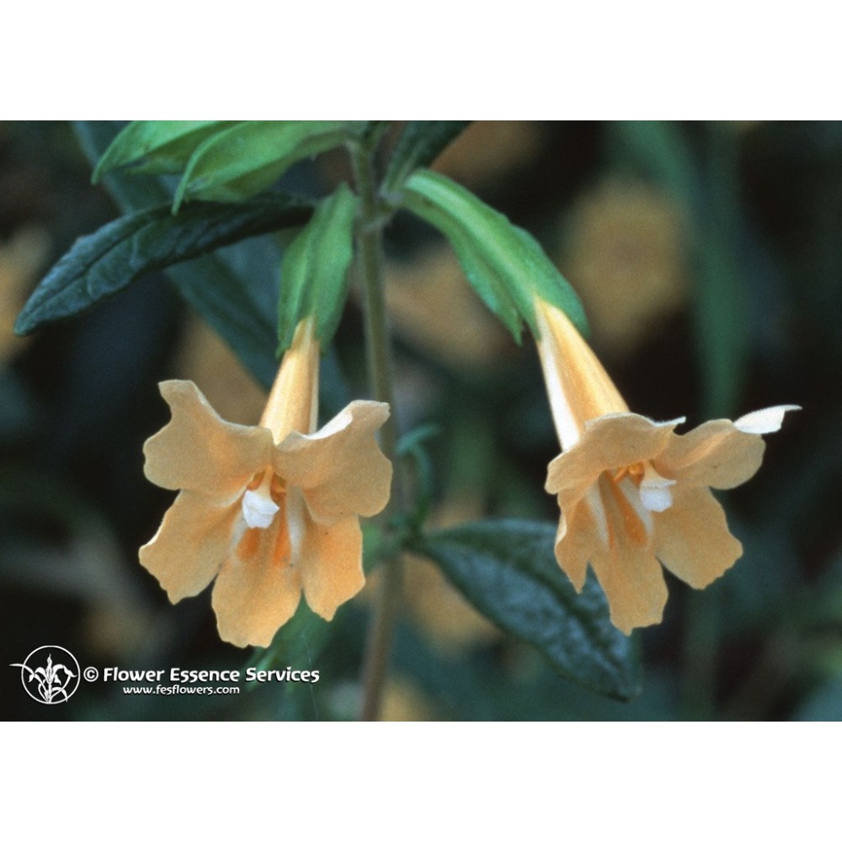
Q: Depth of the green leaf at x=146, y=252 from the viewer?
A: Approx. 19.0 cm.
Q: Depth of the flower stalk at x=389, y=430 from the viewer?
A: Approx. 21.0 cm.
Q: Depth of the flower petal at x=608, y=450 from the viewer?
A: Approx. 17.6 cm.
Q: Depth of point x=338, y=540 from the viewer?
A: Approx. 18.1 cm.
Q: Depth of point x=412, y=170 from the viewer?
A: Approx. 21.1 cm.
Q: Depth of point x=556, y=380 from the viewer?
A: Approx. 18.9 cm.
